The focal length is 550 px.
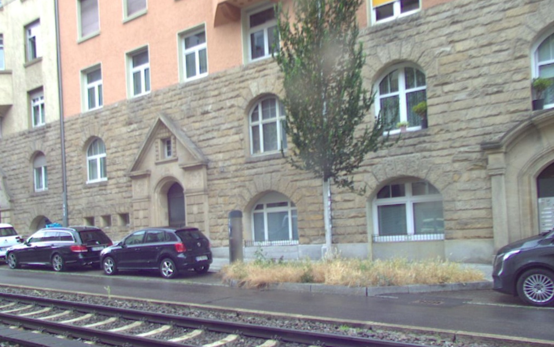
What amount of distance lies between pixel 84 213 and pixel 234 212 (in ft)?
28.4

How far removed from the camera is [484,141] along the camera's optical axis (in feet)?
50.0

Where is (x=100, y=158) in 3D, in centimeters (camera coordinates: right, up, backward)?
(-797, 68, -2420)

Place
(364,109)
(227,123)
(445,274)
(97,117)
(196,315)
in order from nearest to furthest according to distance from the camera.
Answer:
1. (196,315)
2. (445,274)
3. (364,109)
4. (227,123)
5. (97,117)

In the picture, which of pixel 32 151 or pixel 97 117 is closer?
pixel 97 117

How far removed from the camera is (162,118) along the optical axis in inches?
836

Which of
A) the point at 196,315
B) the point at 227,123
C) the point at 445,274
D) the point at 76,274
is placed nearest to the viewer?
the point at 196,315

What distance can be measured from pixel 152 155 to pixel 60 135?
6659mm

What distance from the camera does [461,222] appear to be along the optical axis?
50.4 ft

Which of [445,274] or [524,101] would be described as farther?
[524,101]

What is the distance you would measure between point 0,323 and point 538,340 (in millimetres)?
9130

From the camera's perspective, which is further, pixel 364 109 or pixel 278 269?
pixel 364 109

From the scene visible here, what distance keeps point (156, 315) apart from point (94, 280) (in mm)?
7778

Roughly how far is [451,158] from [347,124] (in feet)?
13.0

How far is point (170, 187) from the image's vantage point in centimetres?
2203

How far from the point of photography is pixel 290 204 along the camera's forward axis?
1891 centimetres

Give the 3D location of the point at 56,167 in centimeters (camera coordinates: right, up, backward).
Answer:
(-1063, 36, -2558)

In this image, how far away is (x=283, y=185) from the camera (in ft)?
60.4

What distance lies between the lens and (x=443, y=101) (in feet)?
52.1

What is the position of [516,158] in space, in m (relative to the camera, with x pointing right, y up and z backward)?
(5.90, 0.32, -14.79)

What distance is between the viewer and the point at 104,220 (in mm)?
23738

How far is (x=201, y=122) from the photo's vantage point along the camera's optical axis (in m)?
20.6

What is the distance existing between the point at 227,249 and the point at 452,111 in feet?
28.2
